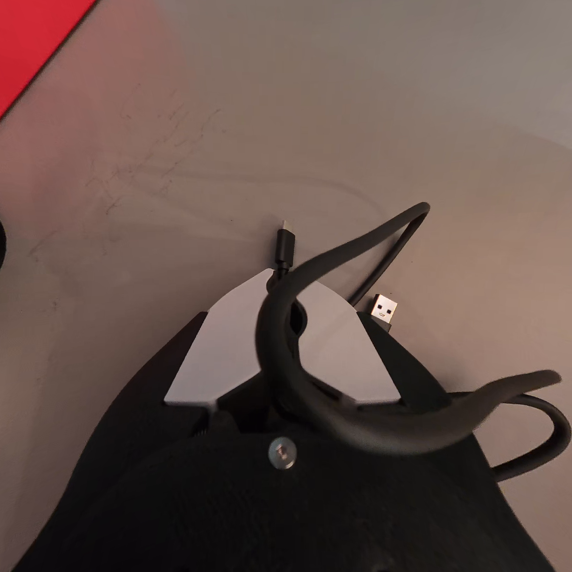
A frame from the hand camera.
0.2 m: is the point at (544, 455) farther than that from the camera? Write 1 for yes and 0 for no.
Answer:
0
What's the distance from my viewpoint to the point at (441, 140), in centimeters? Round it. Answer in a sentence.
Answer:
The camera sees the point at (441, 140) at a depth of 15 cm.
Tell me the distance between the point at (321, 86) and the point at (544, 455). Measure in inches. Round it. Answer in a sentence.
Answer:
Measured in 3D, the distance from the point at (321, 86) to the point at (544, 455) is 10 in.
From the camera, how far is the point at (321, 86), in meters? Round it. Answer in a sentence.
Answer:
Seen from the camera, the point at (321, 86) lies at a depth of 0.17 m.
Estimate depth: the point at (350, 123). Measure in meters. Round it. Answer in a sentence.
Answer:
The depth of the point at (350, 123) is 0.16 m.
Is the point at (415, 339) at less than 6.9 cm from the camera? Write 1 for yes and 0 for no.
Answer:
0
